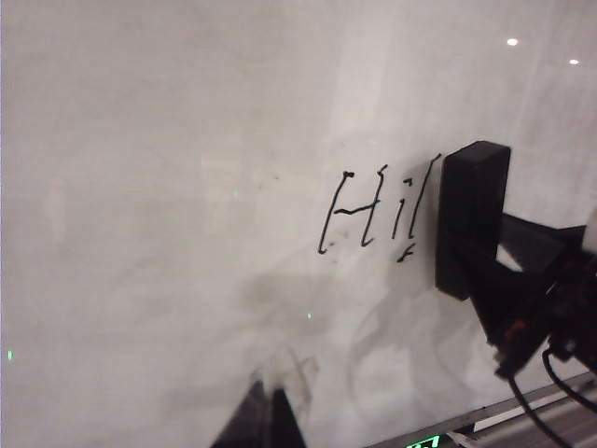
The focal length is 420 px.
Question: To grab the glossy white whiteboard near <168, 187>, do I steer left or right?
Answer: Left.

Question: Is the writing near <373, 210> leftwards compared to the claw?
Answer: Nope.

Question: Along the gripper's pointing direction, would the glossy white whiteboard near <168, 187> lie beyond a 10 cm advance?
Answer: Yep.

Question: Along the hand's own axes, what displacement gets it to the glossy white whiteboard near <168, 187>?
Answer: Left 8.0 cm, then down 3.0 cm, then forward 18.1 cm.

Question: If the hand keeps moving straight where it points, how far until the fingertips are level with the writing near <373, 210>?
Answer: 24.6 cm.

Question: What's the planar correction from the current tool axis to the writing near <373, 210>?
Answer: Right 6.2 cm, then down 7.9 cm.

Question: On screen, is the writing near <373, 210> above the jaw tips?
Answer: Yep.

